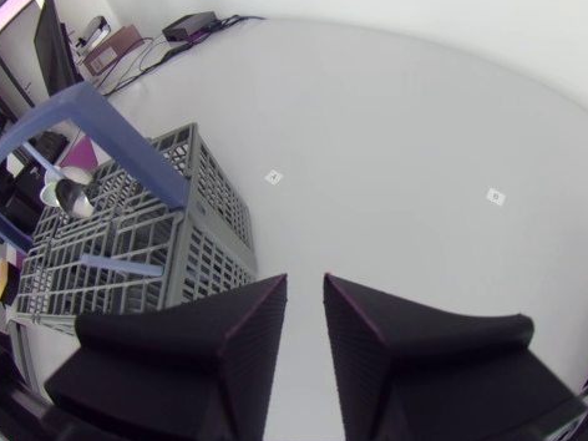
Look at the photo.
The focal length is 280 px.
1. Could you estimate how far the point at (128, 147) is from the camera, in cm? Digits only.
12
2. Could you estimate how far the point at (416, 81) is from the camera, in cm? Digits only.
33
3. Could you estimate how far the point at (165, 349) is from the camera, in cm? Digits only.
4
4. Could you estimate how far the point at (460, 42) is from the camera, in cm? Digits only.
35
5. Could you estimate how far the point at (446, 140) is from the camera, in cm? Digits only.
27
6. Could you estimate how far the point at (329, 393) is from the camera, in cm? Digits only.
19
